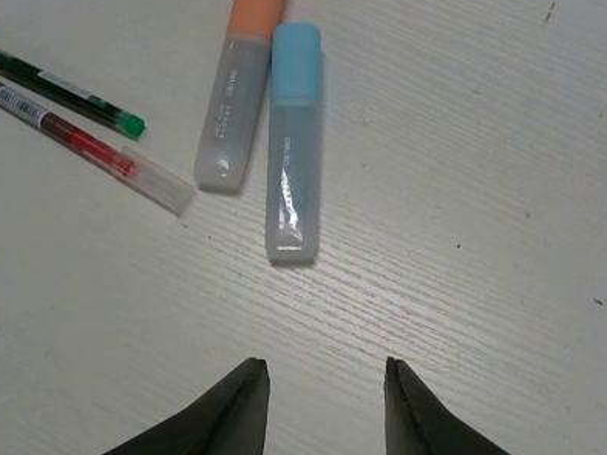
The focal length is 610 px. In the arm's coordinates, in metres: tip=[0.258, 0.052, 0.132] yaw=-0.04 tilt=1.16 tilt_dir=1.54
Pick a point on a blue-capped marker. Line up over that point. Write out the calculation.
Blue-capped marker: at (297, 59)
Spot straight below the gripper: (341, 417)
Gap right in the picture ~ -0.024 m
Gap up in the picture ~ 0.168 m
Picture right, in the arm's axes = (cos(yaw), sin(yaw)) = (cos(-0.04), sin(-0.04)) = (0.999, -0.040)
Picture up, in the arm's axes = (-sin(yaw), cos(yaw)) = (0.040, 0.999)
Move = gap right * picture right + gap up * picture up = -0.024 * (0.999, -0.040) + 0.168 * (0.040, 0.999) = (-0.017, 0.169) m
Goal = tip + move = (0.258, 0.052) + (-0.017, 0.169) = (0.241, 0.221) m
Distance to move = sqrt((-0.017)**2 + 0.169**2) = 0.170 m
Already lined up (within 0.02 m)? 0.170 >= 0.02, so no
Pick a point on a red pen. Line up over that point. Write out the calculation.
Red pen: at (139, 173)
Spot straight below the gripper: (341, 417)
Gap right in the picture ~ -0.099 m
Gap up in the picture ~ 0.114 m
Picture right, in the arm's axes = (cos(yaw), sin(yaw)) = (cos(-0.04), sin(-0.04)) = (0.999, -0.040)
Picture up, in the arm's axes = (-sin(yaw), cos(yaw)) = (0.040, 0.999)
Move = gap right * picture right + gap up * picture up = -0.099 * (0.999, -0.040) + 0.114 * (0.040, 0.999) = (-0.094, 0.118) m
Goal = tip + move = (0.258, 0.052) + (-0.094, 0.118) = (0.164, 0.170) m
Distance to move = sqrt((-0.094)**2 + 0.118**2) = 0.151 m
Already lined up (within 0.02 m)? 0.151 >= 0.02, so no
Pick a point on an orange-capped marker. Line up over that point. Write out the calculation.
Orange-capped marker: at (243, 73)
Spot straight below the gripper: (341, 417)
Gap right in the picture ~ -0.050 m
Gap up in the picture ~ 0.162 m
Picture right, in the arm's axes = (cos(yaw), sin(yaw)) = (cos(-0.04), sin(-0.04)) = (0.999, -0.040)
Picture up, in the arm's axes = (-sin(yaw), cos(yaw)) = (0.040, 0.999)
Move = gap right * picture right + gap up * picture up = -0.050 * (0.999, -0.040) + 0.162 * (0.040, 0.999) = (-0.043, 0.164) m
Goal = tip + move = (0.258, 0.052) + (-0.043, 0.164) = (0.215, 0.216) m
Distance to move = sqrt((-0.043)**2 + 0.164**2) = 0.170 m
Already lined up (within 0.02 m)? 0.170 >= 0.02, so no
